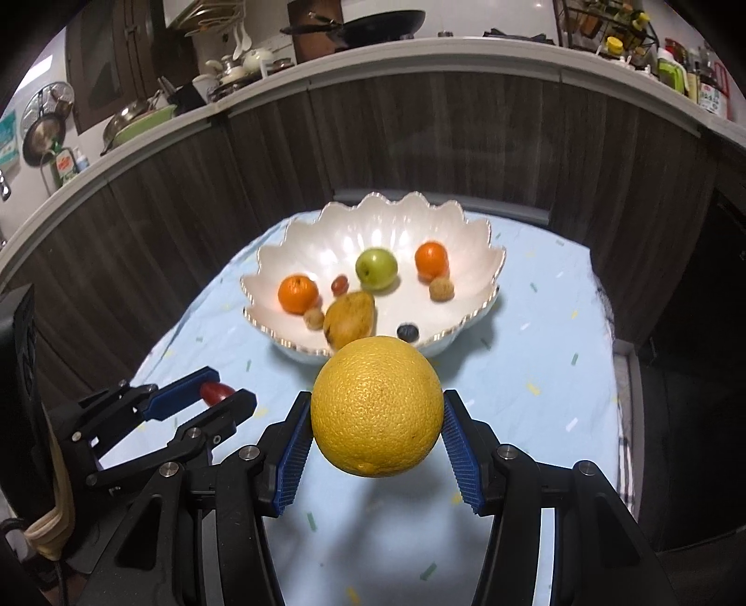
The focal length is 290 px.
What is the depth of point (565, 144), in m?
0.412
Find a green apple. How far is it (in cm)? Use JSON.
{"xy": [376, 268], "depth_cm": 31.4}
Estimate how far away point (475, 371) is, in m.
0.252
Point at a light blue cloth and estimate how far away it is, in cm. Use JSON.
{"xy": [532, 371], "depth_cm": 23.8}
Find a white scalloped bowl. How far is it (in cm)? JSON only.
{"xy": [322, 249], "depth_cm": 38.9}
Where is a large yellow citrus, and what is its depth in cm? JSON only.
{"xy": [376, 400], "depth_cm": 9.2}
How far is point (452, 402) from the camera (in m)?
0.106
